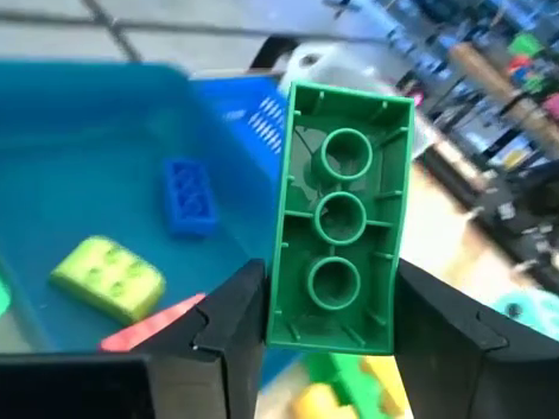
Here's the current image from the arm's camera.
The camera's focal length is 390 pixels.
### Which half of the photo could you skip when looking for the part of the blue tray at column 57, row 133, left or right?
right

### Say someone nudges the small green brick at column 102, row 272 straight toward the middle of the picture. Would it slide right or left?
right

